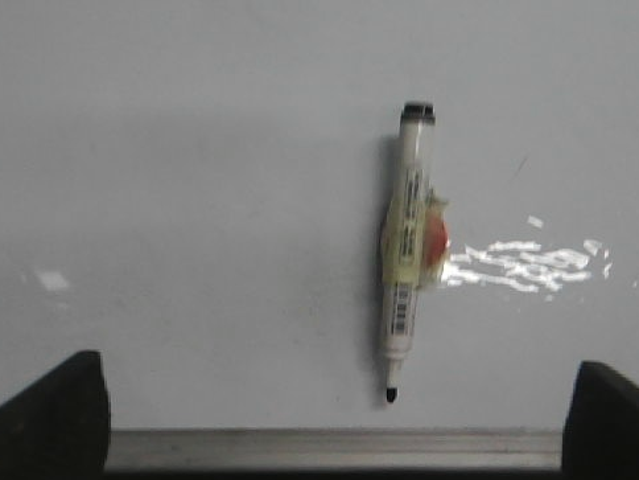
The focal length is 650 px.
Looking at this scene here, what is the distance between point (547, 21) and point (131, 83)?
0.200 metres

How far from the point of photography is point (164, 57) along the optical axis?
12.22 inches

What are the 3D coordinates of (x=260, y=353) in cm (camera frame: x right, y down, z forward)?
(-2.8, 5.4, 31.3)

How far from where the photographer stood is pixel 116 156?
31.2cm

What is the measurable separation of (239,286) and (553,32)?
19.2cm

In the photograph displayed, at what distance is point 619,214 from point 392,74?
12.7cm

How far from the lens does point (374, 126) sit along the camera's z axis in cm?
30.9

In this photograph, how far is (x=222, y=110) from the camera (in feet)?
1.018

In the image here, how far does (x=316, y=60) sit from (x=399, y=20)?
0.044 m

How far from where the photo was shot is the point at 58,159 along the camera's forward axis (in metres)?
0.313

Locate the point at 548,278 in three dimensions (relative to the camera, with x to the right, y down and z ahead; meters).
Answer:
(0.109, 0.018, 0.309)

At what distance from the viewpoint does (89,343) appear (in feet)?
1.033

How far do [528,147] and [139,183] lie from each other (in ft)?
0.611

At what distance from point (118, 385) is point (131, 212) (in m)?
0.082

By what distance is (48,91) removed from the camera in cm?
31.2

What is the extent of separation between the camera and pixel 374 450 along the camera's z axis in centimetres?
31.0

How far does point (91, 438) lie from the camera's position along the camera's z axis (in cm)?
10.7

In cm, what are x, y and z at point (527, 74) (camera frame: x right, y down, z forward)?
(9.9, -7.9, 30.6)
